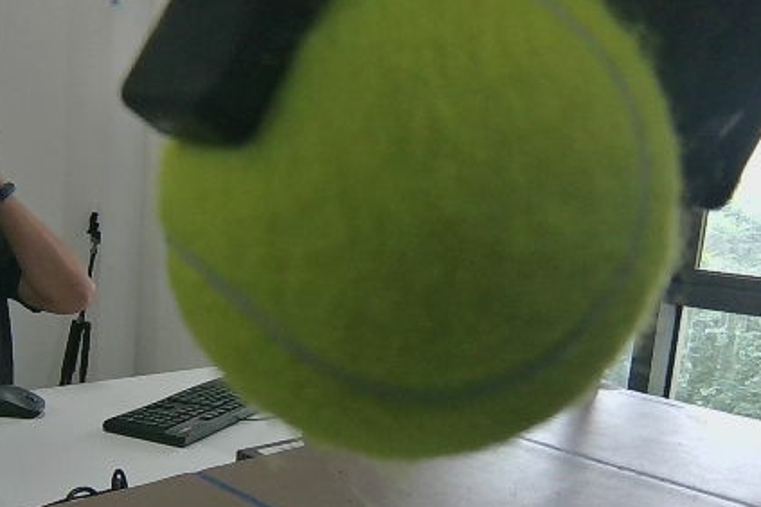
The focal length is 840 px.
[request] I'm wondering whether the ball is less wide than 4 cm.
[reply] No
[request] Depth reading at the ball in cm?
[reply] 15.6 cm
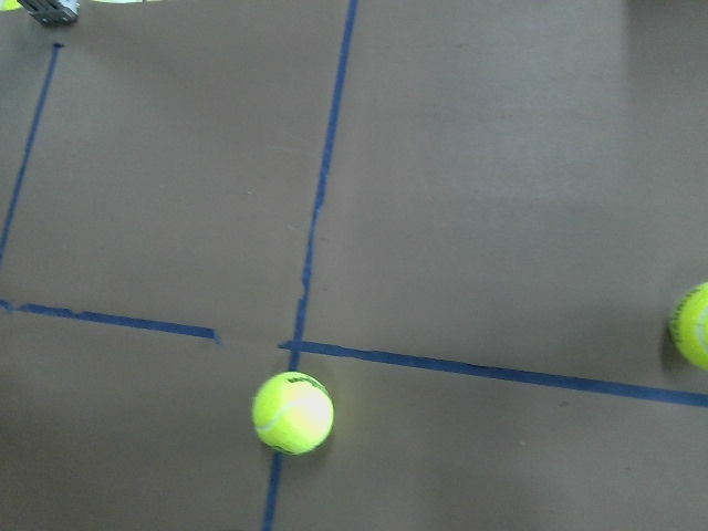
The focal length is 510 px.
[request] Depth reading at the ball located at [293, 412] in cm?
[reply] 41.6 cm
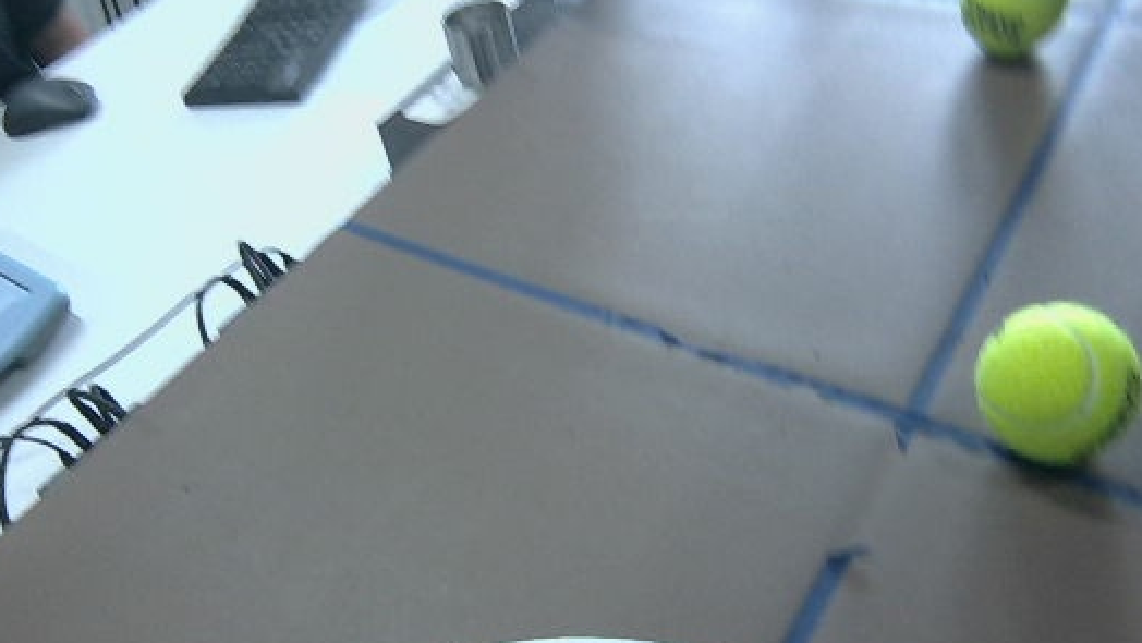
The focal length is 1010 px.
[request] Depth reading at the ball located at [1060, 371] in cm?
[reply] 43.7 cm
